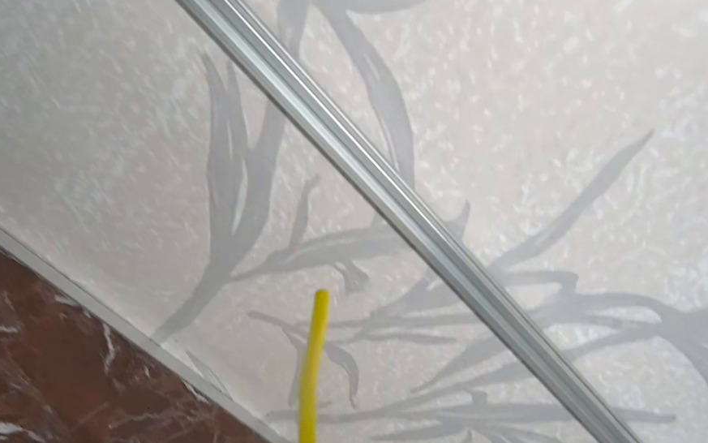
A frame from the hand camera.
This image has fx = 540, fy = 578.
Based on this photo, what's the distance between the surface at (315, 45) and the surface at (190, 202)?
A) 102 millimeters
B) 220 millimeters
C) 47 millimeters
B

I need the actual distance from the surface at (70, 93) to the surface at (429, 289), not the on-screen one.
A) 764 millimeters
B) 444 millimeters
B

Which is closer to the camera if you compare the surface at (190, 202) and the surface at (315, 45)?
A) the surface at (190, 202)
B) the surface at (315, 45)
B

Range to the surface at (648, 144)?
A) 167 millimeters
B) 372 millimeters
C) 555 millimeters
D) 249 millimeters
C

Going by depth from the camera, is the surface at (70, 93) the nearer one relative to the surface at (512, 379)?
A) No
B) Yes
B

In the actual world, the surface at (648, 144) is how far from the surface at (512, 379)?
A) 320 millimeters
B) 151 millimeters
A

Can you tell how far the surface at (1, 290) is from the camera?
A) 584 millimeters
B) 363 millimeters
A

